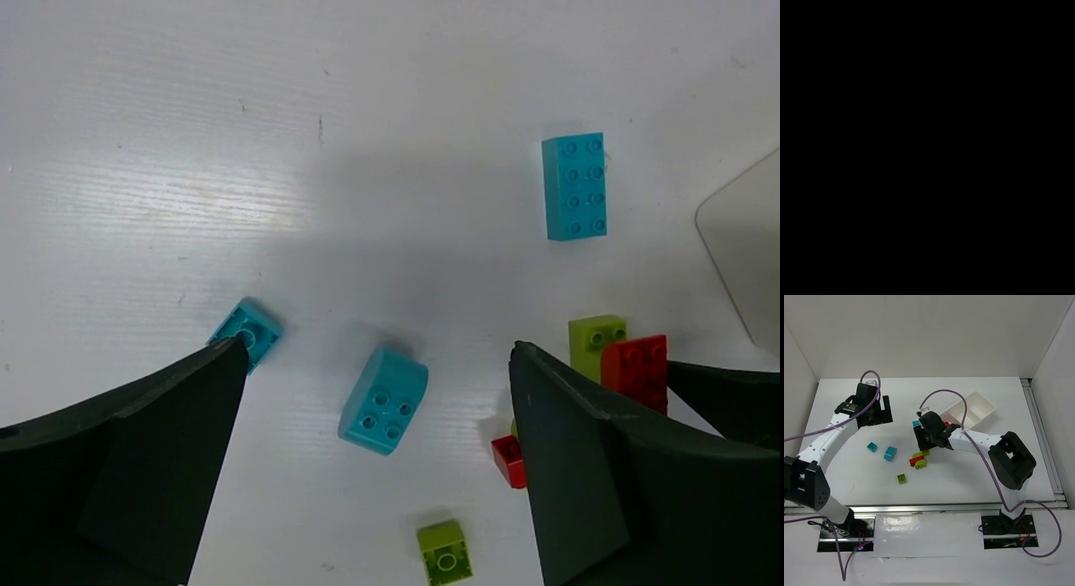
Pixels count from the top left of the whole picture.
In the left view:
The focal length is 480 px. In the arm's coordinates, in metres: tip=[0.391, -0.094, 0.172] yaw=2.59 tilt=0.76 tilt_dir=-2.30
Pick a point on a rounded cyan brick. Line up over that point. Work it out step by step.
Rounded cyan brick: pixel (384, 400)
Spot straight below the gripper: (341, 289)
Error right in the picture ~ 0.022 m
Error up in the picture ~ -0.061 m
Picture right, in the arm's axes = (cos(yaw), sin(yaw)) = (cos(2.59), sin(2.59)) = (-0.852, 0.524)
Picture up, in the arm's axes = (-sin(yaw), cos(yaw)) = (-0.524, -0.852)
Move = error right * picture right + error up * picture up = 0.022 * (-0.852, 0.524) + (-0.061) * (-0.524, -0.852) = (0.013, 0.064) m
New position = tip + move = (0.391, -0.094) + (0.013, 0.064) = (0.404, -0.030) m
Length of the move = sqrt(0.013**2 + 0.064**2) = 0.065 m
Lined up to begin with (within 0.02 m)? 0.065 >= 0.02, so no
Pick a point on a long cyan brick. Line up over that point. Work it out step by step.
Long cyan brick: pixel (573, 186)
Spot straight below the gripper: (341, 289)
Error right in the picture ~ 0.140 m
Error up in the picture ~ 0.064 m
Picture right, in the arm's axes = (cos(yaw), sin(yaw)) = (cos(2.59), sin(2.59)) = (-0.852, 0.524)
Picture up, in the arm's axes = (-sin(yaw), cos(yaw)) = (-0.524, -0.852)
Move = error right * picture right + error up * picture up = 0.140 * (-0.852, 0.524) + 0.064 * (-0.524, -0.852) = (-0.153, 0.019) m
New position = tip + move = (0.391, -0.094) + (-0.153, 0.019) = (0.238, -0.075) m
Length of the move = sqrt((-0.153)**2 + 0.019**2) = 0.154 m
Lined up to begin with (within 0.02 m)? 0.154 >= 0.02, so no
